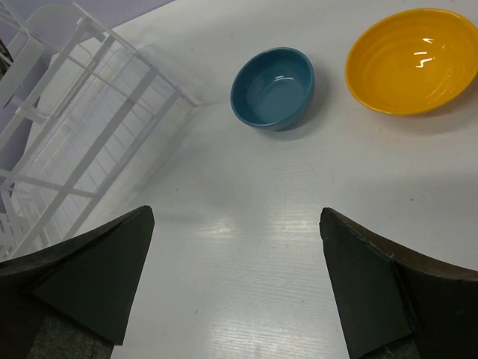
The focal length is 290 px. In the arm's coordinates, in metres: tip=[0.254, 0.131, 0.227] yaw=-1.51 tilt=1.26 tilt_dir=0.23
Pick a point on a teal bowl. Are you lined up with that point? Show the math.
Teal bowl: at (272, 87)
Where the gripper would land if lowered vertically: (332, 251)
Offset right in the image ~ -0.061 m
Offset up in the image ~ 0.234 m
Image right, in the arm's axes = (cos(yaw), sin(yaw)) = (cos(-1.51), sin(-1.51)) = (0.061, -0.998)
Image up, in the arm's axes = (-sin(yaw), cos(yaw)) = (0.998, 0.061)
Move = offset right * image right + offset up * image up = -0.061 * (0.061, -0.998) + 0.234 * (0.998, 0.061) = (0.230, 0.075) m
Target = tip + move = (0.254, 0.131) + (0.230, 0.075) = (0.484, 0.206) m
Length of the move = sqrt(0.230**2 + 0.075**2) = 0.242 m
Lined up (within 0.02 m)? 0.242 >= 0.02, so no
